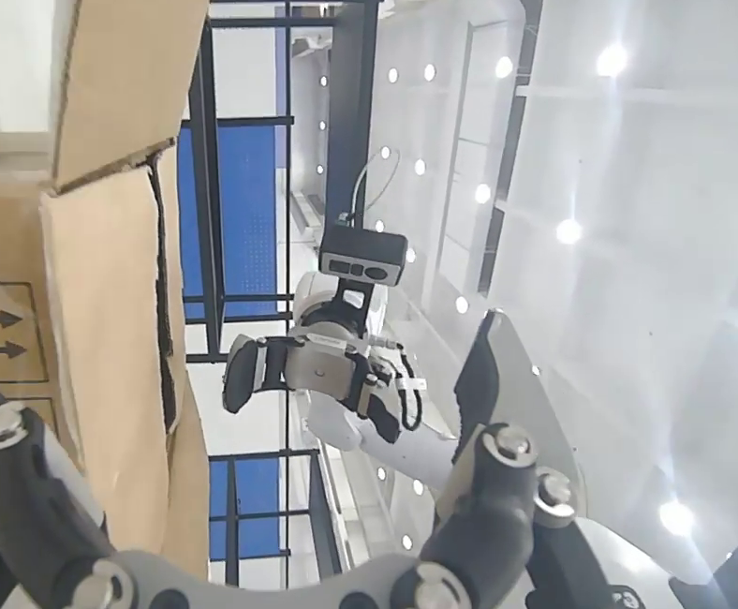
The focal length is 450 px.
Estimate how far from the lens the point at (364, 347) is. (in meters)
0.400 meters.
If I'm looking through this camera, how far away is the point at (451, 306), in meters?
6.316 meters.
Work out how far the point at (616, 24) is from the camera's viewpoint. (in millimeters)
4358 millimeters.
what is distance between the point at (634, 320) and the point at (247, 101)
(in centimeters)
407.7 centimeters.
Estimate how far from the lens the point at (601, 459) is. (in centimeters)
520.1 centimeters.
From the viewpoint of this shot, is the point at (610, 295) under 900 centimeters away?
Yes.
